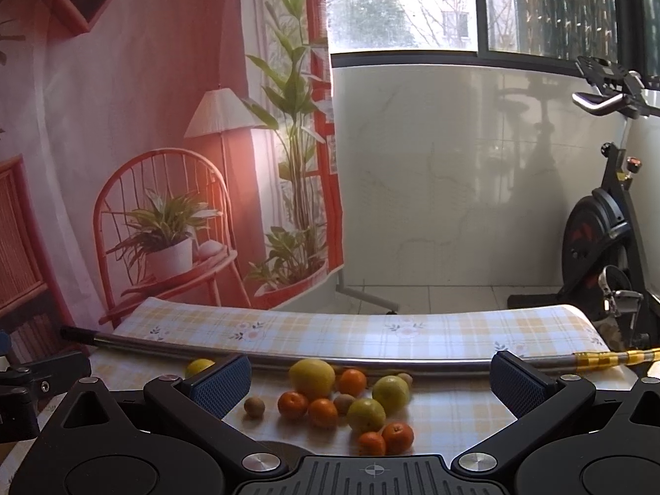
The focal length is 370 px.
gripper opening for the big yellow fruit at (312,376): 6.0 centimeters
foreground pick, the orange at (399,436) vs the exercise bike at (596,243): the orange
